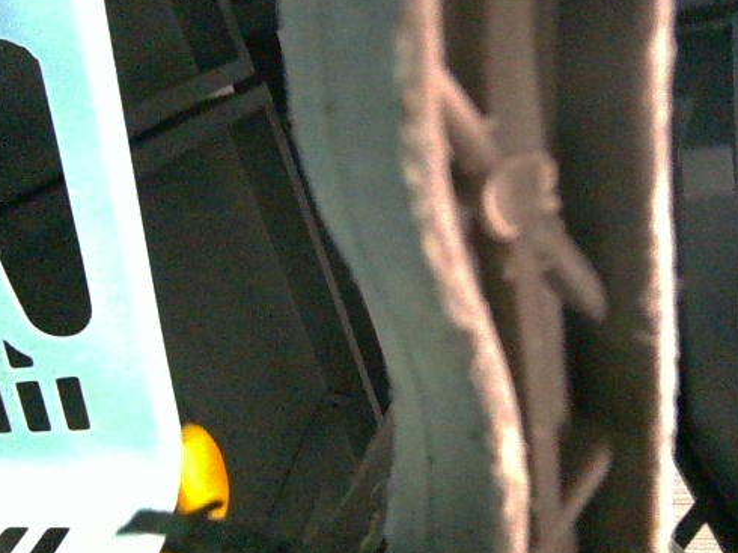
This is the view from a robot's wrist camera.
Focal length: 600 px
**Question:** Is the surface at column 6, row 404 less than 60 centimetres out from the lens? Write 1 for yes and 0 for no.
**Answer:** 1

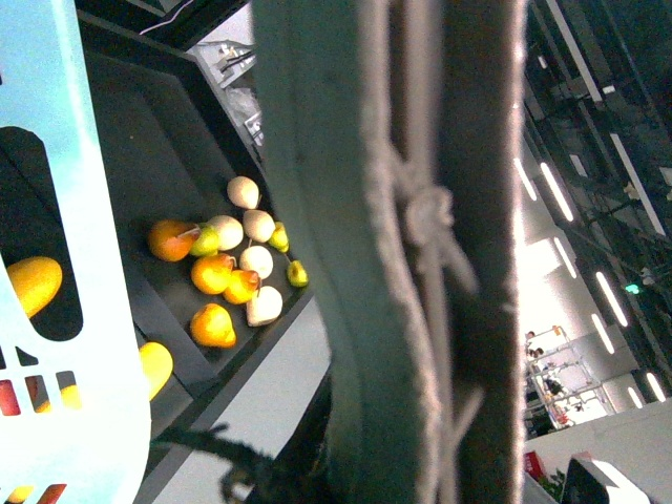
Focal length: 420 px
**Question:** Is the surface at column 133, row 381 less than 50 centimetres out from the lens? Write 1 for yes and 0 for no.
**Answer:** 1

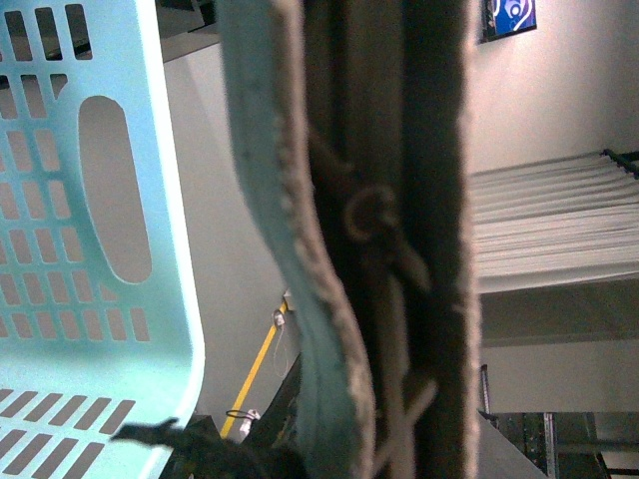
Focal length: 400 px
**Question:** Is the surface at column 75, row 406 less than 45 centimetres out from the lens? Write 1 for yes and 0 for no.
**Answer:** 1

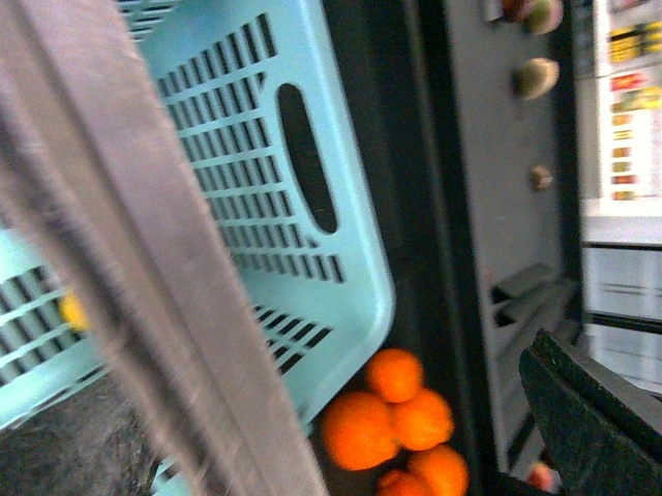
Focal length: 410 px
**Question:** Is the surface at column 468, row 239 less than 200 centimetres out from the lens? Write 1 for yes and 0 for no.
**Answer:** 1

